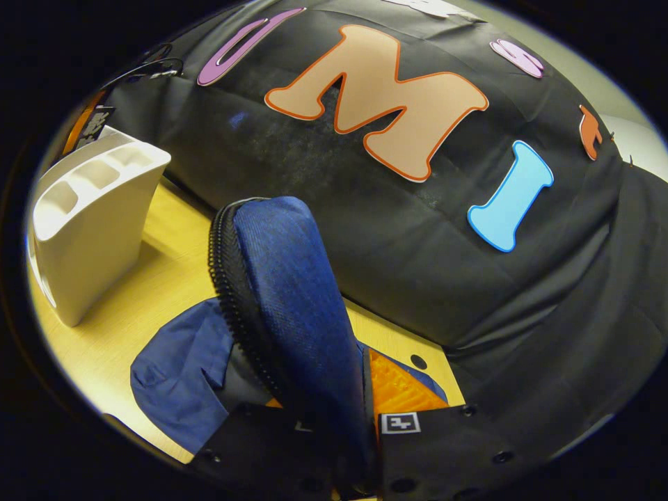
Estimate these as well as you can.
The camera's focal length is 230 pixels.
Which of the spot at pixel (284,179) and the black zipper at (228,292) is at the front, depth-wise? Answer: The black zipper at (228,292).
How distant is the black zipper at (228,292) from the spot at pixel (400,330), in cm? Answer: About 55.8 cm.
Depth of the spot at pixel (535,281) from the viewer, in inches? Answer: About 16.8 in.
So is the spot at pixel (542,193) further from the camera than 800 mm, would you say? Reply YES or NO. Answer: NO.
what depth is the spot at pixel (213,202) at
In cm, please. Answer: About 45.9 cm.
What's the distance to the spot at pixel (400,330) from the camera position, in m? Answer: About 0.529 m.
